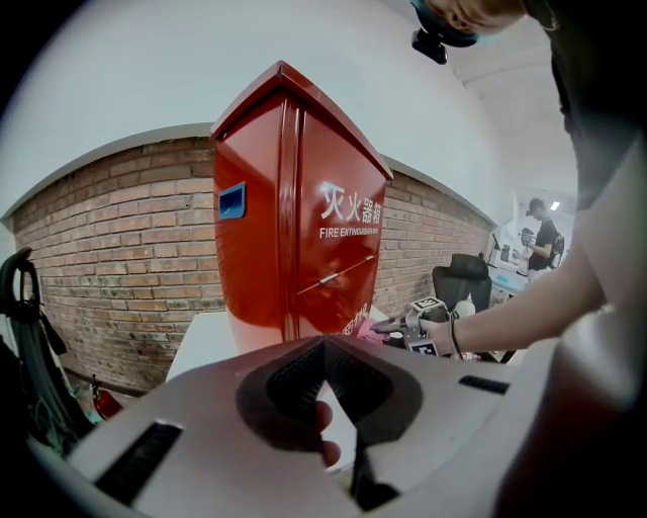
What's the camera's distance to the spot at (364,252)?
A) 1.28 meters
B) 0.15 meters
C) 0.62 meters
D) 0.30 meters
D
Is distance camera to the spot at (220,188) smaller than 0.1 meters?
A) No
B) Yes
A
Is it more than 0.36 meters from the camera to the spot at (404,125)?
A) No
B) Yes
B
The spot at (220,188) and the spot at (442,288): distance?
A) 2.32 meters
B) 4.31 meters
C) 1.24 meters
C
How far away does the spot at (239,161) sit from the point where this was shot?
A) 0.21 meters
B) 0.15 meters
B
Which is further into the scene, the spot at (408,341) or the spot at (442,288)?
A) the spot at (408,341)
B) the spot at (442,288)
B
